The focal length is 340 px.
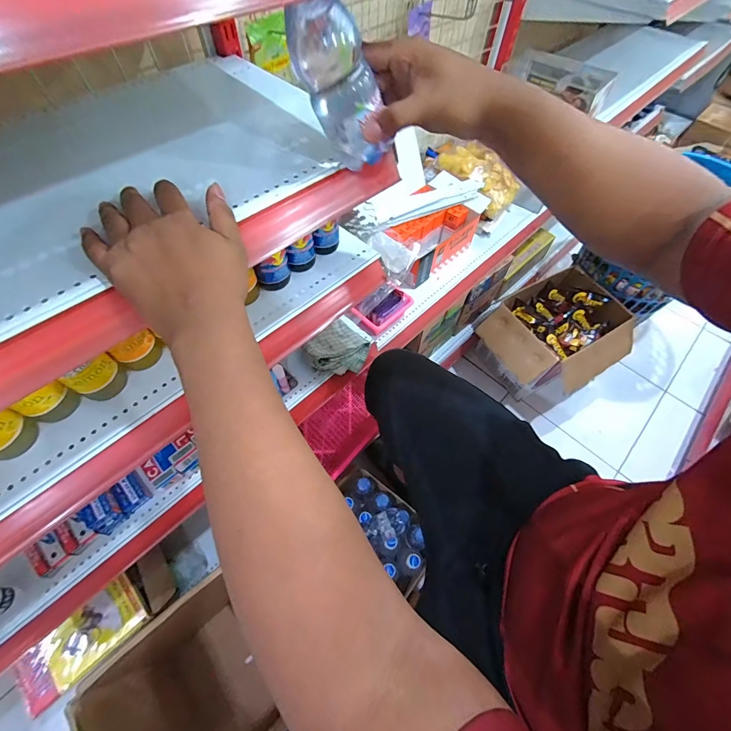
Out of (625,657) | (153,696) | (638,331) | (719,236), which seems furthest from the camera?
(638,331)

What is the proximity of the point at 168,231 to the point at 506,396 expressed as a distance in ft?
3.825

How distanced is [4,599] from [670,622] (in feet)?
2.539

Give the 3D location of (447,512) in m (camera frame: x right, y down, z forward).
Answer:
(0.120, 0.214, 0.503)

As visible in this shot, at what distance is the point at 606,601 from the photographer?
0.975 ft

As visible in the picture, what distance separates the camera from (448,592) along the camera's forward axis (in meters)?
0.455

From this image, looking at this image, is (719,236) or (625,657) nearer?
(625,657)

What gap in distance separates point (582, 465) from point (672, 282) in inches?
11.84

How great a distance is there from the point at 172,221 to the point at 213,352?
0.421ft

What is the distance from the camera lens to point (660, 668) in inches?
8.91

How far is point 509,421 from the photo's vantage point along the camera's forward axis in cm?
56.8

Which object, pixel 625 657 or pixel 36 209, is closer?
pixel 625 657

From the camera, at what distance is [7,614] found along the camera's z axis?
0.486 m

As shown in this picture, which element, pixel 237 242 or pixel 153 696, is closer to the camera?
pixel 237 242

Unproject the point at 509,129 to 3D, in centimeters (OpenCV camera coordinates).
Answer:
(14.0, -23.1, 33.7)

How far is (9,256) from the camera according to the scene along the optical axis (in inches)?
11.52

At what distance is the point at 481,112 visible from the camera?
1.068 feet

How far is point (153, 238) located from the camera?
27.3 centimetres

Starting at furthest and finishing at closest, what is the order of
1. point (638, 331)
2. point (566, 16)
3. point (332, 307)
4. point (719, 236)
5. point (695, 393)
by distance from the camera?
point (695, 393), point (638, 331), point (566, 16), point (332, 307), point (719, 236)

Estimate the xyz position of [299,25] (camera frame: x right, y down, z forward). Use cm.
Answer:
(-5.2, -27.0, 27.3)

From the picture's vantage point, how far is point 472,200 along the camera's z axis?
92.7cm

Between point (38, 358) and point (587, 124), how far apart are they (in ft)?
1.690

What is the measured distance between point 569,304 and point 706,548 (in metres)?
1.055
